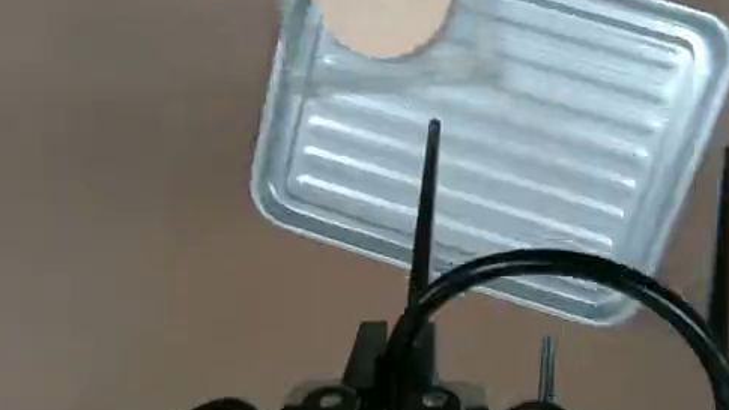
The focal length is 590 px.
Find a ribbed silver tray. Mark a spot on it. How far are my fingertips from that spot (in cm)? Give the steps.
Where the fingertips would meet: at (400, 353), depth ≈ 15.6 cm
Ribbed silver tray: at (573, 144), depth ≈ 35.4 cm
Forward = object depth - fingertip depth = 35.4 - 15.6 = 19.8 cm
Right of the fingertips ≈ 9.5 cm
Down from the fingertips ≈ -6.3 cm
Distance = √(forward² + right² + down²) = √(19.8² + 9.5² + (-6.3)²) = 22.8 cm
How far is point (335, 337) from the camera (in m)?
0.408
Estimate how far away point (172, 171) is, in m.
0.398
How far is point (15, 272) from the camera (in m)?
0.434
